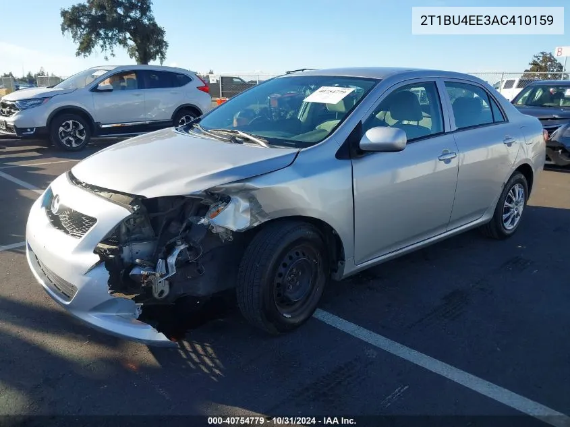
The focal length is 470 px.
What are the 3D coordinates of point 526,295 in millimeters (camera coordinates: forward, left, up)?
(3848, -1989, -678)

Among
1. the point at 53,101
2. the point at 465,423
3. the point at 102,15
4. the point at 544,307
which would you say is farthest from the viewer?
the point at 102,15

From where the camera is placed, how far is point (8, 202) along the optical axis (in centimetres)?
605

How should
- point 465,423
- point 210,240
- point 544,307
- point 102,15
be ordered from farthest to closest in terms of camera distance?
point 102,15, point 544,307, point 210,240, point 465,423

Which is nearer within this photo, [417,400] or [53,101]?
[417,400]

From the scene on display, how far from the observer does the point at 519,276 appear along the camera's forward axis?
4.23 meters

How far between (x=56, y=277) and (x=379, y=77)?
274 centimetres

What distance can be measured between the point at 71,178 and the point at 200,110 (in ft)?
28.4

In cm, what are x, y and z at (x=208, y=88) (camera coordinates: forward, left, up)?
(1185, 195, 317)

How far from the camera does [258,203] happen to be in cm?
280

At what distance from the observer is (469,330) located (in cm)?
329

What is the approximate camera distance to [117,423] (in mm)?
2355

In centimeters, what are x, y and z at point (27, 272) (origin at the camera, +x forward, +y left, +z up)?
(403, 222, -51)

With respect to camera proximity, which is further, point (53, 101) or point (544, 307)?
point (53, 101)

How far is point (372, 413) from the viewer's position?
247 centimetres

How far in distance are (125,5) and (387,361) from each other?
4134cm

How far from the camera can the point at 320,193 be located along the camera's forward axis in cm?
305

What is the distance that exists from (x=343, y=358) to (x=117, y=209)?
1640mm

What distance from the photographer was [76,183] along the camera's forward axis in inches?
121

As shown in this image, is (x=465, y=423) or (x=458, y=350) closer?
(x=465, y=423)

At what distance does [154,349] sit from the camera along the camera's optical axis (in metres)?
2.99

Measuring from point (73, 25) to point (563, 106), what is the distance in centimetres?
3877

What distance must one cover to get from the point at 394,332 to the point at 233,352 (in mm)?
1130
